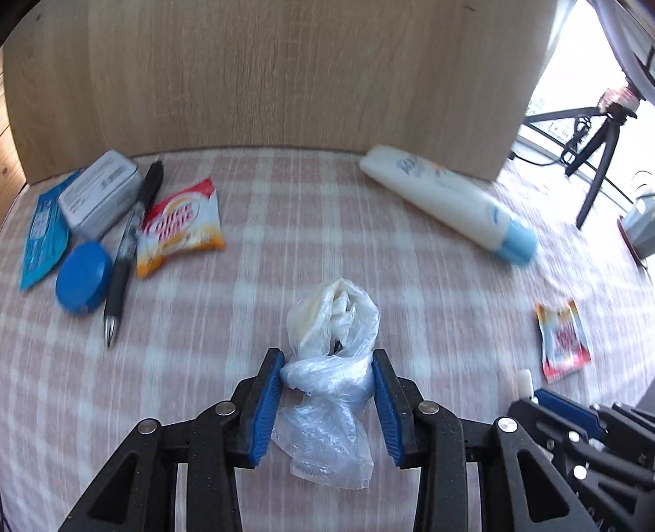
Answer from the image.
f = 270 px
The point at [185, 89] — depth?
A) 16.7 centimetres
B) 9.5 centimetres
A)
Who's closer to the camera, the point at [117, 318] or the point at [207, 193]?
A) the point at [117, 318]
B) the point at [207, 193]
A)
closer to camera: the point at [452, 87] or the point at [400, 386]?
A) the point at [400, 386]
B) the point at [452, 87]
A)
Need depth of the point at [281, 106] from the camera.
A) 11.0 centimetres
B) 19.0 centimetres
B)
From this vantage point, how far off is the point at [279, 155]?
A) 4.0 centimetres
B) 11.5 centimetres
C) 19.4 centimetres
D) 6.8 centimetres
C)
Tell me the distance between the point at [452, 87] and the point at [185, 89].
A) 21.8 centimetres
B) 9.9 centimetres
A)
